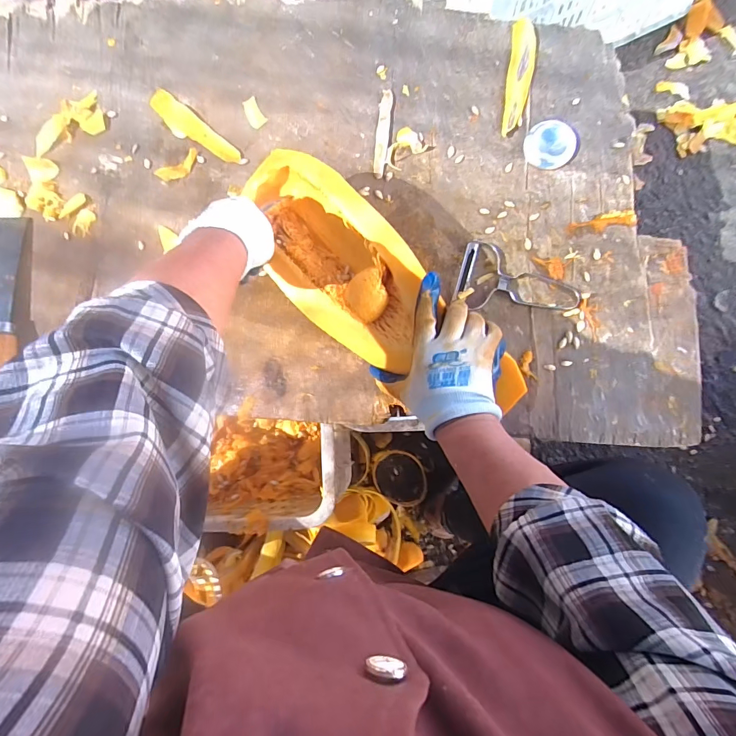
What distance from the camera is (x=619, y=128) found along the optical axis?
53.0 cm

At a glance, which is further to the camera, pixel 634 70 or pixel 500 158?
pixel 634 70

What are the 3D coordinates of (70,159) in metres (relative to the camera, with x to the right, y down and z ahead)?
(-0.451, -0.316, 0.614)

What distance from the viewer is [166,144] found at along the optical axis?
59.8cm

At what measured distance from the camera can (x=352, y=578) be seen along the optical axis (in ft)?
0.777

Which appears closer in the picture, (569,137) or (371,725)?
(371,725)

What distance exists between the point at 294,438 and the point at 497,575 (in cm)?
45.0

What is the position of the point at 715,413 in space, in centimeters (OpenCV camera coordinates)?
(63.1, 8.2, 73.6)

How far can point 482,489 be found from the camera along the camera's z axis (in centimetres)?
36.7

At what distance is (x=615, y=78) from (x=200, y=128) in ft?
1.897

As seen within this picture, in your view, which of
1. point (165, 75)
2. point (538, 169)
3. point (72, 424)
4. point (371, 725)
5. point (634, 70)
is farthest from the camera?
point (634, 70)

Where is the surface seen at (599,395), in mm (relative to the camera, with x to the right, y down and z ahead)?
(283, 34, 495)

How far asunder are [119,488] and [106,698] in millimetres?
66

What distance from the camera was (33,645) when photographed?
4.38 inches

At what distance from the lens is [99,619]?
0.127 m

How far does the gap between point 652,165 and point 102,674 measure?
1.054 meters

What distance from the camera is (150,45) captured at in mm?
615

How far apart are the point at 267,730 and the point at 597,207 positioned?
1.993 feet

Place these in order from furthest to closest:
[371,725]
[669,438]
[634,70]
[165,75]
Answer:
[634,70]
[165,75]
[669,438]
[371,725]

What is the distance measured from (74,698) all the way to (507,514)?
29.3 centimetres

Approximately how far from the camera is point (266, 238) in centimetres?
42.4

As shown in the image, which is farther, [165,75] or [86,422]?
[165,75]

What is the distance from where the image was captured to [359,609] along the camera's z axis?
0.681ft
